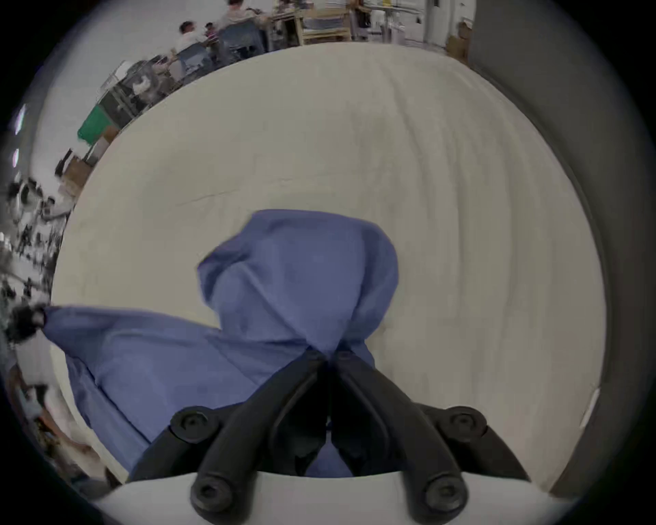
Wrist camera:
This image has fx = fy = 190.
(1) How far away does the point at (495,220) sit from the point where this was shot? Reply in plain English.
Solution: That's 6.0 inches.
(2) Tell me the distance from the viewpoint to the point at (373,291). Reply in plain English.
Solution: Estimated at 6.6 inches.
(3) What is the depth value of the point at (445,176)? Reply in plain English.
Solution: About 6.7 inches.
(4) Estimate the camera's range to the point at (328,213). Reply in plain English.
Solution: About 6.6 inches.
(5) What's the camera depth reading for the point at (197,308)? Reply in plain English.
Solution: The depth is 6.5 inches.
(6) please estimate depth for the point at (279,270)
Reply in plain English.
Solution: About 6.7 inches.
